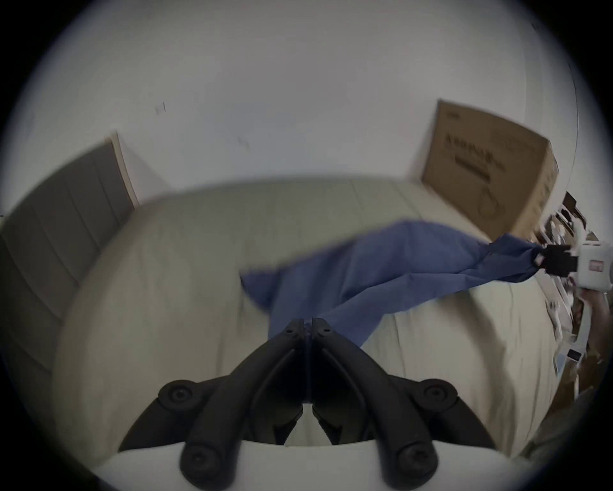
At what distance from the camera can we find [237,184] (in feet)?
2.179

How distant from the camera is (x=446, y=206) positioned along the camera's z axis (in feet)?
2.035

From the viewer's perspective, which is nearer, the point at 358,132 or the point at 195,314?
the point at 195,314

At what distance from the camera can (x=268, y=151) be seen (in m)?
0.663

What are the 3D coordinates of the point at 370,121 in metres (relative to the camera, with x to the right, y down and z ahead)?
(0.278, -0.540, 0.639)

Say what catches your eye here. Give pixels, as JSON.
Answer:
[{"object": "blue cloth", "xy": [381, 275]}, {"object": "grey headboard panel", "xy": [56, 213]}]

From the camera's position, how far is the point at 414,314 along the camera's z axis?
269 mm

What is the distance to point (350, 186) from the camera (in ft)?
2.189

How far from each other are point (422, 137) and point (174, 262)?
1139 millimetres

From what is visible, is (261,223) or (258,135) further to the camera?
(258,135)

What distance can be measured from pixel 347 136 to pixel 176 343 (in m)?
0.863

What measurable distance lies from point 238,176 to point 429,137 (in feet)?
3.218

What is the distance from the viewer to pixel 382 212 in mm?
528

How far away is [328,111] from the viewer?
590 mm

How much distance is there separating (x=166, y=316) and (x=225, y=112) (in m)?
0.689

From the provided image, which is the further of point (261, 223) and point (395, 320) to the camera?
point (261, 223)

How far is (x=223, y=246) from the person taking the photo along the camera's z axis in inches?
15.20

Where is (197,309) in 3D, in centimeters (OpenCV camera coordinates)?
(-18.6, 10.8, 26.2)
